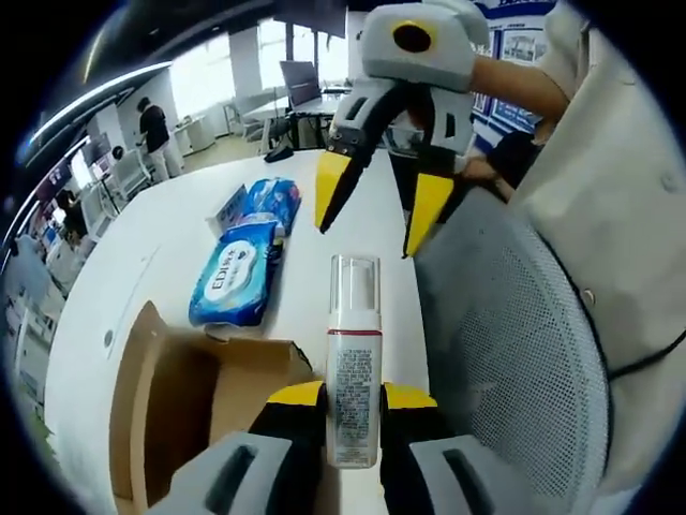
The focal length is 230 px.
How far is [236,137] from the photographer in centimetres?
313.6

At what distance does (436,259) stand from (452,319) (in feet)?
0.303

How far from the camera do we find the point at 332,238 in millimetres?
379

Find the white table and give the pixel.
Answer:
[129, 267]

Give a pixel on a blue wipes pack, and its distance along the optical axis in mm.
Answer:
[237, 277], 277 mm

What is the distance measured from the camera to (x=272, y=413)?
0.239ft

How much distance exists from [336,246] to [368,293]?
0.266 m

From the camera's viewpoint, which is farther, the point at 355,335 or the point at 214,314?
the point at 214,314

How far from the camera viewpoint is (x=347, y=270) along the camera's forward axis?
115 mm

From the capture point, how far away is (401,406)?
0.082 metres

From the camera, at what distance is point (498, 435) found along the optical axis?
0.500ft

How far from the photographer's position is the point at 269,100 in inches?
111.23

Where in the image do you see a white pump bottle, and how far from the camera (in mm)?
(354, 358), 102 mm

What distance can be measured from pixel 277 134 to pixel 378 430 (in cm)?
243.4

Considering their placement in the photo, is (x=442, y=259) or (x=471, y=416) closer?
(x=471, y=416)

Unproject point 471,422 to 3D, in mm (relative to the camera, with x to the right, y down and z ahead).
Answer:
(134, 163, 195)

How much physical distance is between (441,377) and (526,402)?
0.422ft

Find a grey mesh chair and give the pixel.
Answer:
(515, 342)

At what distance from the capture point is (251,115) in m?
1.478

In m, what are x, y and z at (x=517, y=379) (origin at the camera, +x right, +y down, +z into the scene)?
(0.166, 0.101, 0.168)

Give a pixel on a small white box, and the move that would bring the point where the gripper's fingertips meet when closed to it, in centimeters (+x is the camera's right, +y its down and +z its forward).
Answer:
(225,209), offset (-23.9, -18.2, 23.7)

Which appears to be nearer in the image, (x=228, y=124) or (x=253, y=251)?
(x=253, y=251)

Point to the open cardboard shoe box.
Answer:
(176, 402)
